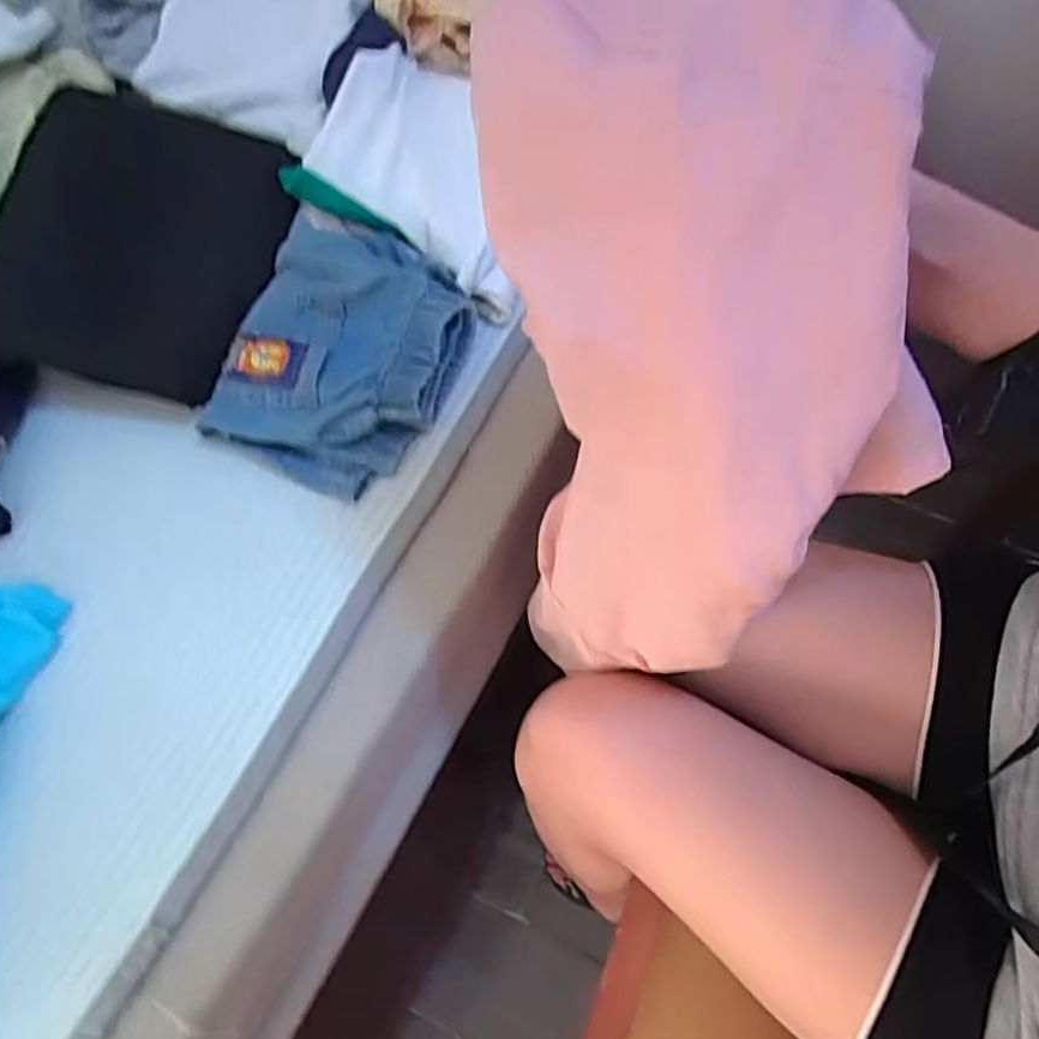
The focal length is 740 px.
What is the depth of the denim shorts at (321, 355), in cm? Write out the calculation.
Edges: (406, 242), (287, 476)
Real size ≈ 18.3 cm
Size in pixels = √((406 - 287)² + (476 - 242)²) = 263 px
Depth = focal length · real size / size in pixels = 740 · 18.3 / 263 = 51.5 cm
